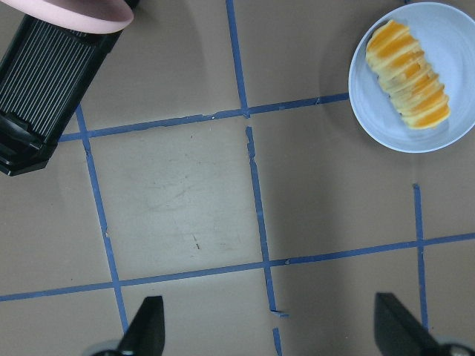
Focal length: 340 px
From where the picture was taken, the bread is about 17.6 inches away.
